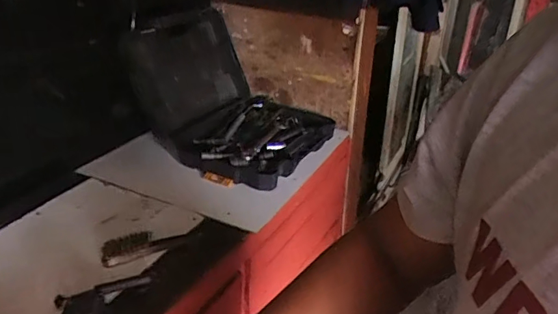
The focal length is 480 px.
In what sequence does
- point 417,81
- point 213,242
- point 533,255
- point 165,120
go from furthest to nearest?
point 417,81 → point 165,120 → point 213,242 → point 533,255

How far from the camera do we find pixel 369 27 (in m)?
1.414

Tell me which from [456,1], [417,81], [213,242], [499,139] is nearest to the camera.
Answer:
[499,139]

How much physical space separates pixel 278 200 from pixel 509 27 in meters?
1.646

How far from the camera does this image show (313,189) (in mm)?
1372

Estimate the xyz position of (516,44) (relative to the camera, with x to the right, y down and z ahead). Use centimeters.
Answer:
(14.4, -6.8, 29.0)

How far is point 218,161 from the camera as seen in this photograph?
1.225 m

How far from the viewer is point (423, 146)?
33.3 centimetres

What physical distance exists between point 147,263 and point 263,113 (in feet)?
2.181

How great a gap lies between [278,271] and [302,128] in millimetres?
425

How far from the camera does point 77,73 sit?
1.172 metres

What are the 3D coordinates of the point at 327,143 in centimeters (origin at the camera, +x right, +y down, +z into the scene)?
(14.2, -3.9, 140.0)

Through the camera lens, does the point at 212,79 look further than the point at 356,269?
Yes

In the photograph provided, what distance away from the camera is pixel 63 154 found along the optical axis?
4.073ft

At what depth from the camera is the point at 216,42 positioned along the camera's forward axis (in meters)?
1.496

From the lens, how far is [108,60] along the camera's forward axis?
1216mm

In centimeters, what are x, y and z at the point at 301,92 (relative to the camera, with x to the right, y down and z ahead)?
(7.3, -20.9, 154.0)

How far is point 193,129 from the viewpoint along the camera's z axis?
1.384m

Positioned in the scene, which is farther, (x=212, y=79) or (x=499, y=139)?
(x=212, y=79)

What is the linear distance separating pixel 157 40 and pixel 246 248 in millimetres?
618

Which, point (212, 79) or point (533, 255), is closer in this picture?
point (533, 255)

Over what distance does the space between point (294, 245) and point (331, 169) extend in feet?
0.898

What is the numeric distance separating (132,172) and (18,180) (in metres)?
0.273
